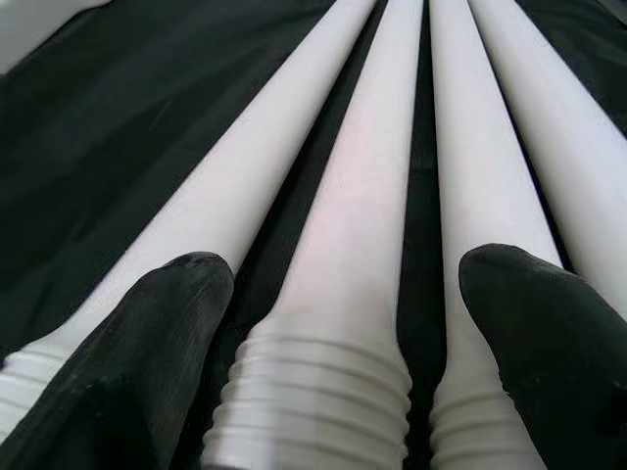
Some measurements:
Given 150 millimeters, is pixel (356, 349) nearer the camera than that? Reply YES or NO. YES
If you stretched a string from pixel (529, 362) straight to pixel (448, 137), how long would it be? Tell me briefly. Estimated: 115 millimeters.
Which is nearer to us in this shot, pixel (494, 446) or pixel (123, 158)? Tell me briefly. Pixel (494, 446) is nearer the lens.
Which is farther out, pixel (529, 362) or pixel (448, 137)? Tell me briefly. Pixel (448, 137) is further.
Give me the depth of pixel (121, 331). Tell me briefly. Approximately 63 millimeters.
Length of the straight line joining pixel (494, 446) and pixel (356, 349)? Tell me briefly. The distance is about 34 millimeters.
